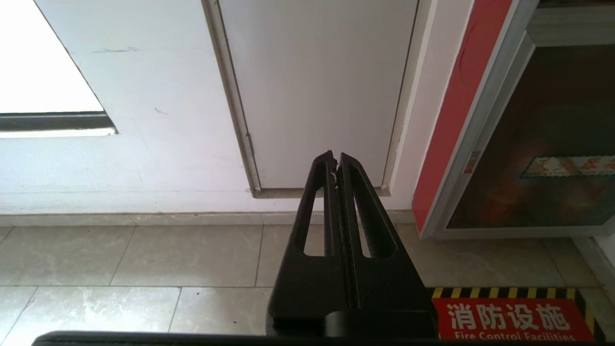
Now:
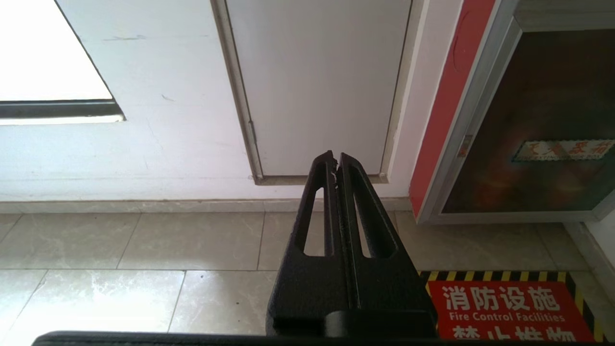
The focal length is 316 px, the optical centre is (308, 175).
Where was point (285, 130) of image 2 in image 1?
[283, 143]
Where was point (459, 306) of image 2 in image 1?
[465, 325]
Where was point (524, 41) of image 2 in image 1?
[537, 56]
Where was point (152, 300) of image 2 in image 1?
[146, 319]
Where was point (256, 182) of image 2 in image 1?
[254, 195]
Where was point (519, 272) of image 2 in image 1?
[526, 288]
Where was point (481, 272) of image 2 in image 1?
[487, 288]
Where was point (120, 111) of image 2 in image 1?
[112, 124]
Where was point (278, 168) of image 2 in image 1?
[277, 181]
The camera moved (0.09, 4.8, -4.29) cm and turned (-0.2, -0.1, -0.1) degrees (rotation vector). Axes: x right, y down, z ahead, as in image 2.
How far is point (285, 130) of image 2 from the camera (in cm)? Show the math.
Same point in image 1: (283, 143)
Lens distortion: small
Without the rotation = (283, 143) rotated by (0.2, 0.1, 0.1) degrees = (284, 142)
Shift in y = 142 - 130 = 12 px
Pixels from centre = 142 - 175 = -33 px
Depth = (focal length × move down - pixels from centre × move ahead) / shift = (316 × 4.8 - (-33) × (-4.29)) / 12 = (1516.8 - 141.57) / 12 = 1375.23 / 12 = 114.6 cm
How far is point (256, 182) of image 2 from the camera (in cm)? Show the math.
Same point in image 1: (254, 195)
Lens distortion: small
Without the rotation = (254, 195) rotated by (0.2, 0.1, 0.1) degrees = (255, 194)
Shift in y = 194 - 182 = 12 px
Pixels from centre = 194 - 175 = 19 px
Depth = (focal length × move down - pixels from centre × move ahead) / shift = (316 × 4.8 - 19 × (-4.29)) / 12 = (1516.8 - (-81.51)) / 12 = 1598.31 / 12 = 133.2 cm
